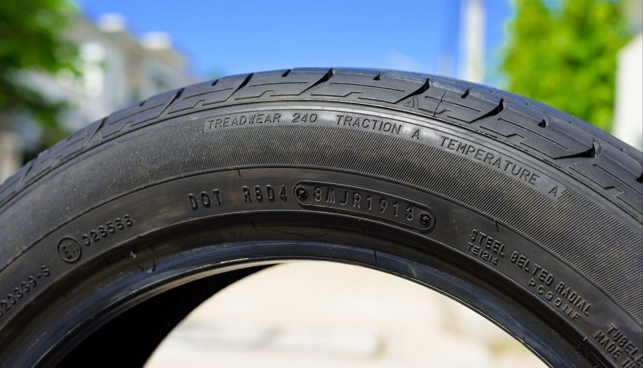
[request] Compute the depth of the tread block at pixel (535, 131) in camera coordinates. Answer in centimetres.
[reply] 46.3
